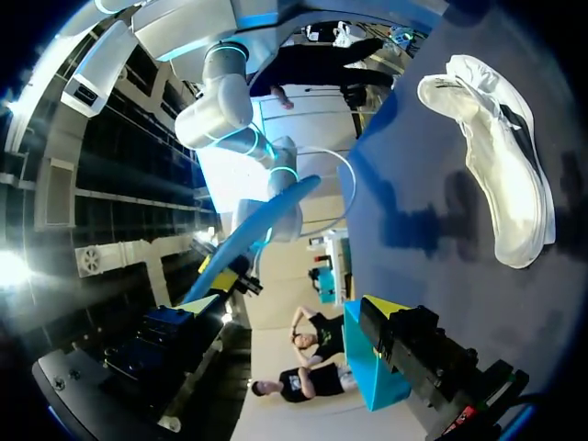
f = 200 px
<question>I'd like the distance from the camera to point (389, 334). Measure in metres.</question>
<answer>about 0.063 metres</answer>
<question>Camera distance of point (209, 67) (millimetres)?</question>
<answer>about 343 millimetres</answer>
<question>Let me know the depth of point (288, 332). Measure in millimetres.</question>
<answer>about 2608 millimetres</answer>
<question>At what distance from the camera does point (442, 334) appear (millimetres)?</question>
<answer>about 48 millimetres</answer>
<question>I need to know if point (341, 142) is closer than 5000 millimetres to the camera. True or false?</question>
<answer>true</answer>
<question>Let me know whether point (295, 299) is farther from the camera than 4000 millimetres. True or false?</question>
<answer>false</answer>
